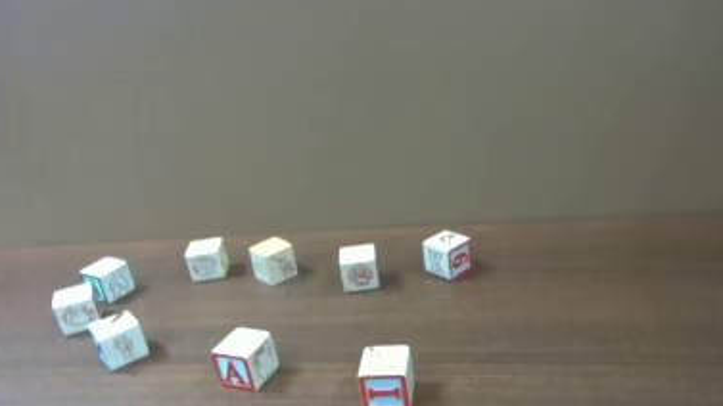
depth excess of the surface at 54,263 over the surface at 116,295: 4.2 inches
the surface at 177,217 / the surface at 702,146 distance: 20.9 inches
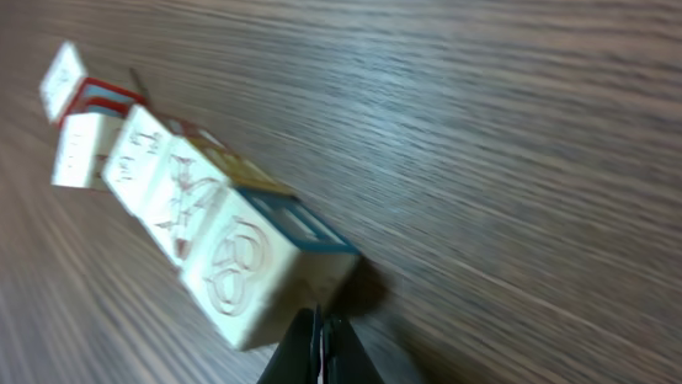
depth excess of the surface at 229,353 over the surface at 612,328: 2.0 inches
the surface at 383,248 / the surface at 432,51 distance: 2.2 inches
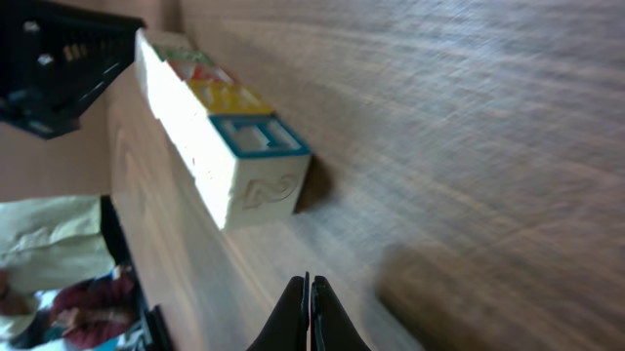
depth excess of the surface at 405,121 over the surface at 554,330: 0.9 inches
the surface at 34,75 / the surface at 114,103 distance: 14.4 inches
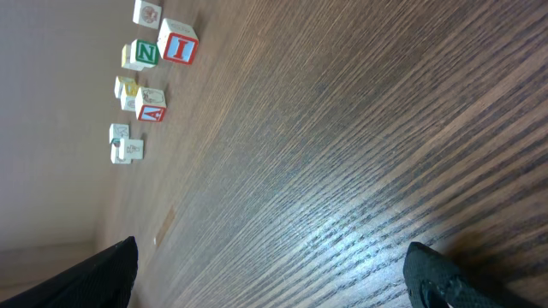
depth excess of the surface at 71,79 over the surface at 447,286: 17.9 inches
the surface at 79,126 / the surface at 446,208 distance: 28.2 inches
